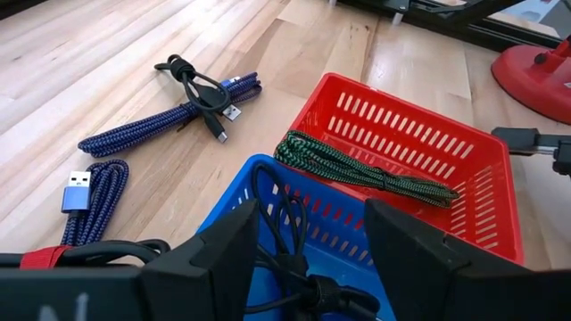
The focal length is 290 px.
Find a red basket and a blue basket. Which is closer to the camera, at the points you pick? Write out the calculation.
Red basket: pixel (399, 137), depth ≈ 25.0 cm
Blue basket: pixel (340, 259), depth ≈ 20.3 cm
Comparison: 20.3 < 25.0
Closer: blue basket
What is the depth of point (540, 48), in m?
0.41
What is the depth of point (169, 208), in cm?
20.9
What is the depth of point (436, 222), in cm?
22.9
